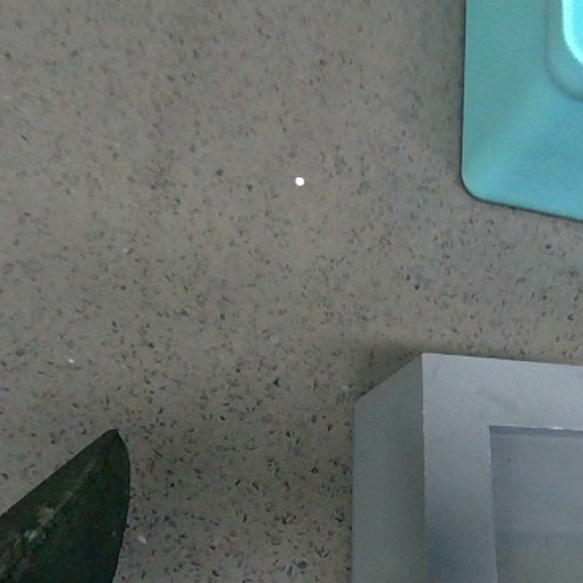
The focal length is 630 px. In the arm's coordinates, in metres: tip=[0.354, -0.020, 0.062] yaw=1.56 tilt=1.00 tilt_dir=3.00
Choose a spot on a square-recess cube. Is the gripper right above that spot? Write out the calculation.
Square-recess cube: pixel (455, 575)
Where the gripper would land: (264, 559)
Gap right in the picture ≈ 0.040 m
Gap up in the picture ≈ -0.012 m
Picture right, in the arm's axes = (cos(yaw), sin(yaw)) = (cos(1.56), sin(1.56)) = (0.011, 1.000)
Picture up, in the arm's axes = (-sin(yaw), cos(yaw)) = (-1.000, 0.011)
Move = gap right × picture right + gap up × picture up = 0.040 × (0.011, 1.000) + (-0.012) × (-1.000, 0.011) = (0.012, 0.040) m
Goal = tip + move = (0.354, -0.020) + (0.012, 0.040) = (0.366, 0.020) m
Distance to move = √(0.012² + 0.040²) = 0.042 m
Lined up (within 0.02 m)? 0.042 ≥ 0.02, so no
